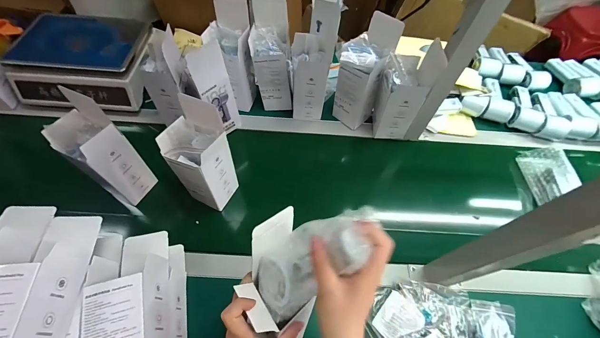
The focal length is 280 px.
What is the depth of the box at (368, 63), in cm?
62.6
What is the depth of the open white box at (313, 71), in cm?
64.0
